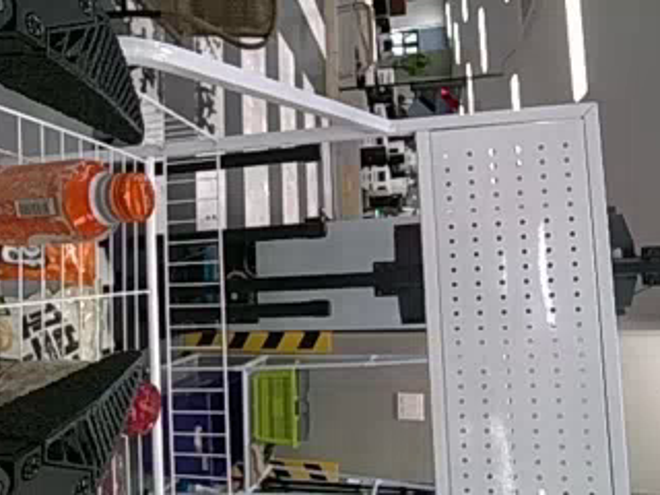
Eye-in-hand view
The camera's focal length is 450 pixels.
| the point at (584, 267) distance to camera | 0.500 meters |
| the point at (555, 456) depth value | 0.482 meters |
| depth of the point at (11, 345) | 0.446 meters |
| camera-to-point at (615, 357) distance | 0.490 meters |
